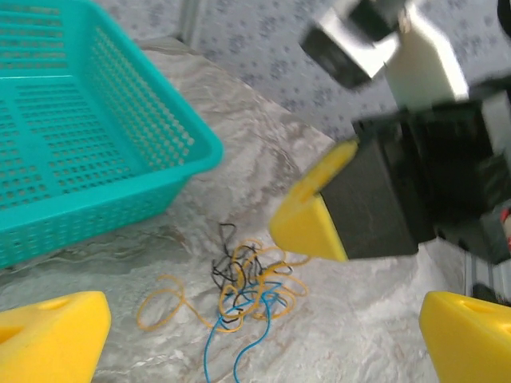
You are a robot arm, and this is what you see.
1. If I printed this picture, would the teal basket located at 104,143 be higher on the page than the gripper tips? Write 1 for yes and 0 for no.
1
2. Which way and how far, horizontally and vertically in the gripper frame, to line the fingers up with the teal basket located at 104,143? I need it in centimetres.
left: 20.1, down: 4.3
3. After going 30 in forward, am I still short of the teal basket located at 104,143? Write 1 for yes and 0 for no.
0
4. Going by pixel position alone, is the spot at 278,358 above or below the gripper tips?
below
